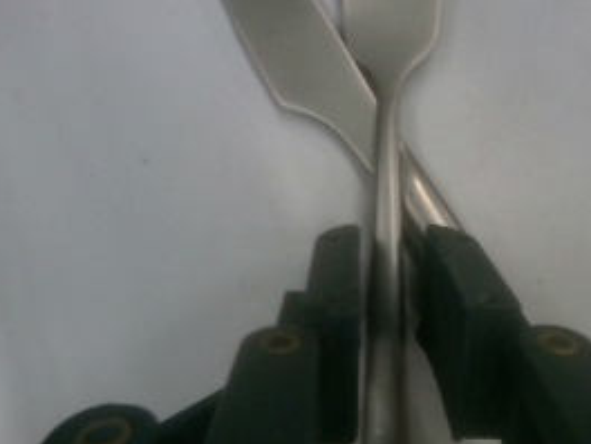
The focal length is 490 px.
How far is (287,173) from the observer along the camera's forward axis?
120 millimetres

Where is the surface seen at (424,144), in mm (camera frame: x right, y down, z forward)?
(32, -19, 116)

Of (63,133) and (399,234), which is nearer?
(399,234)

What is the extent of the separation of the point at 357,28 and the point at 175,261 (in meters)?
0.072

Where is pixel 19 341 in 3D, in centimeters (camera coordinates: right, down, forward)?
(-6.5, 2.9, 12.2)

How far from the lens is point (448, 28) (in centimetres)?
12.0

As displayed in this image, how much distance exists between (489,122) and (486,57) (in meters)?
0.017

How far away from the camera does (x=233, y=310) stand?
0.116 metres

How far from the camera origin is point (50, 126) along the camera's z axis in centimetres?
13.0

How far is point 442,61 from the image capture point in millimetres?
119

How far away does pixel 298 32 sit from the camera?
12.4cm

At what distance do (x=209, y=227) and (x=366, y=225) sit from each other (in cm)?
4.0

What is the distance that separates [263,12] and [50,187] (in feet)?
0.225

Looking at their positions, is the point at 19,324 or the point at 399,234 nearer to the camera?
the point at 399,234

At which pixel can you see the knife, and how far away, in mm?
(287, 39), 124 mm

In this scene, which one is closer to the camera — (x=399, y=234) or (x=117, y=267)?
(x=399, y=234)

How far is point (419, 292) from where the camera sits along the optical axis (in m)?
0.087

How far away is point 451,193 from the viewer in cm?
11.3

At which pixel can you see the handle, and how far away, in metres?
(386,187), 0.096 metres
